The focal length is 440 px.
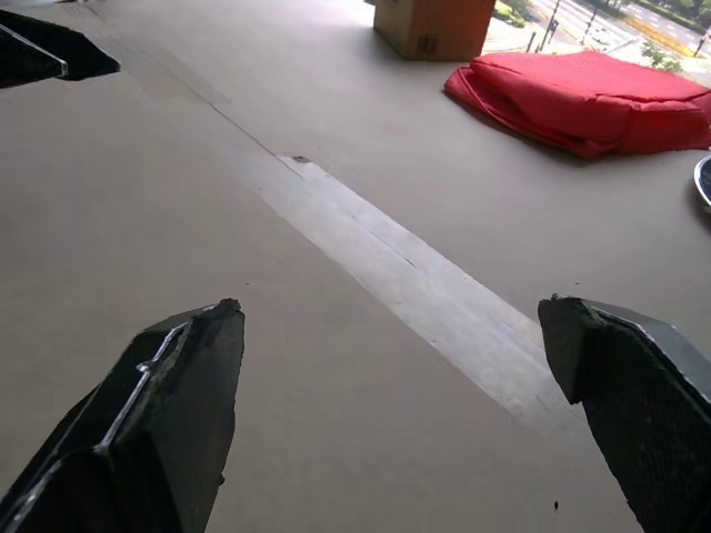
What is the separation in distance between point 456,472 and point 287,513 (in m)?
0.061

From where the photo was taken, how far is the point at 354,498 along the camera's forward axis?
0.148 m

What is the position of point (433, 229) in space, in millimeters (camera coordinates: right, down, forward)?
(51, -23, 275)

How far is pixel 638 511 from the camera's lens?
2.75 inches

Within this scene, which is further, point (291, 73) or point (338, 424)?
point (291, 73)

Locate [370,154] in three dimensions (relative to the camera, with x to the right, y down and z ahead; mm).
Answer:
(13, -85, 335)

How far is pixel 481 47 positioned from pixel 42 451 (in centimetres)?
58.0

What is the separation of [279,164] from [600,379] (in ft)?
0.863

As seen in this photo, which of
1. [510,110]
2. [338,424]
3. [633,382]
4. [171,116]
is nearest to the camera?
[633,382]

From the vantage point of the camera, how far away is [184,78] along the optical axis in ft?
1.289

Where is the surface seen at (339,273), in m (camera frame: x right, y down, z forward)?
(-0.007, 0.004, 0.233)

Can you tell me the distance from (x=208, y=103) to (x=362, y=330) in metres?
0.260

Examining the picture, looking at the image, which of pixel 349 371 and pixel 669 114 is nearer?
pixel 349 371

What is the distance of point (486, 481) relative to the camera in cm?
15.5

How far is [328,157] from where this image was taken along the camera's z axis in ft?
1.062

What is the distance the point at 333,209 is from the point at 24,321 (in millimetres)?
168

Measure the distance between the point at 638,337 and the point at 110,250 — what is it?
9.13 inches

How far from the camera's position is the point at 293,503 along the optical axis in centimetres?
14.5

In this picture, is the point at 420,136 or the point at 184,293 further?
the point at 420,136

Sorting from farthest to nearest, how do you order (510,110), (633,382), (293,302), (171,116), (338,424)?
1. (510,110)
2. (171,116)
3. (293,302)
4. (338,424)
5. (633,382)

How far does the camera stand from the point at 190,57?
430 mm

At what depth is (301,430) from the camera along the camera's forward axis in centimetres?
16.5

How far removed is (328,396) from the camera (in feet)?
0.580
